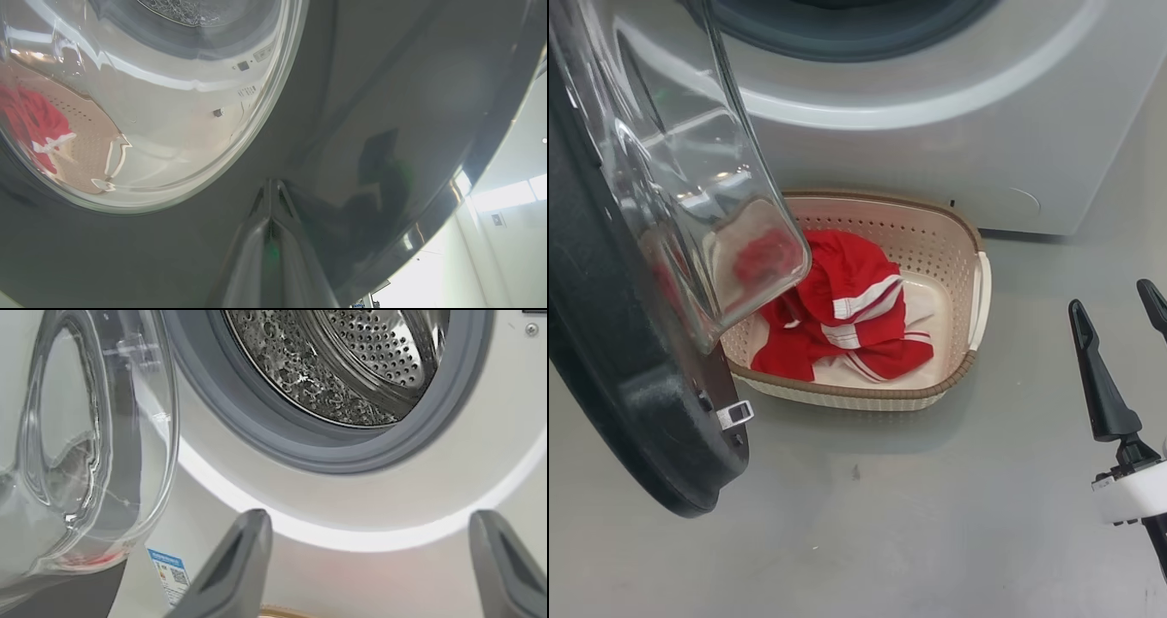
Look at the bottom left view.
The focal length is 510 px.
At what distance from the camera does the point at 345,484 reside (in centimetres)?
47.7

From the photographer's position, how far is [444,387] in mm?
376

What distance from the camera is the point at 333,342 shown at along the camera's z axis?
85.7 centimetres

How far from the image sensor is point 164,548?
662mm

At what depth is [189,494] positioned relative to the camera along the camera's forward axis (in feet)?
1.919

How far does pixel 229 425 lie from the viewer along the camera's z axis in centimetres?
52.5

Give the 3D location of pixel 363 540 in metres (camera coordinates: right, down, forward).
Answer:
(0.087, 0.072, 0.484)

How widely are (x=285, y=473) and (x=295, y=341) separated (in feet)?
1.163

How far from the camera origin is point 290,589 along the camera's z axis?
56.0 centimetres

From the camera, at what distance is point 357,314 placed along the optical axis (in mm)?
809

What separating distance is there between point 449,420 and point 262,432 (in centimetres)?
19.2

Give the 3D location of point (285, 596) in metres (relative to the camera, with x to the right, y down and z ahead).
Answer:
(0.012, 0.148, 0.571)

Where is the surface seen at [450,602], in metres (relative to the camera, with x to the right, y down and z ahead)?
(0.162, 0.126, 0.443)

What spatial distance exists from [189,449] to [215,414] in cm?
5.8

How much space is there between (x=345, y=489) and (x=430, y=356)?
363mm

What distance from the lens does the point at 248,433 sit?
1.705ft
